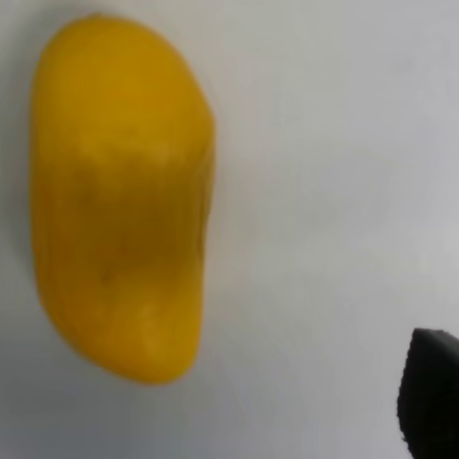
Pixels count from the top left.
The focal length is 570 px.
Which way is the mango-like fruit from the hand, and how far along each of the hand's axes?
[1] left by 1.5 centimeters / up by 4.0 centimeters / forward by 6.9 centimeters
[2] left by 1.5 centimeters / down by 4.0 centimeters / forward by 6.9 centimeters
[1] left by 1.5 centimeters / up by 4.0 centimeters / forward by 6.9 centimeters
